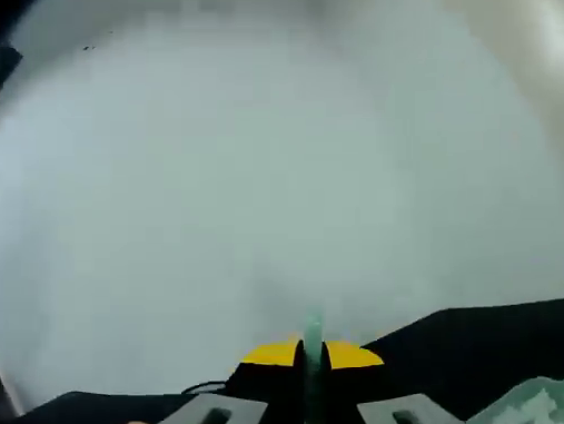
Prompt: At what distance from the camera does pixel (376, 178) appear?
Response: about 68.0 centimeters

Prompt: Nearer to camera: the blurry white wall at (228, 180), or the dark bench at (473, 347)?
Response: the dark bench

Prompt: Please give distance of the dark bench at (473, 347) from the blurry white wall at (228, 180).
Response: about 66.7 centimeters

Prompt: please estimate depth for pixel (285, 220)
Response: about 59.0 centimeters

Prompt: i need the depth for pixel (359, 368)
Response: about 7.0 centimeters

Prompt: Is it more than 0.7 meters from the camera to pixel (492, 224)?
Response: nope

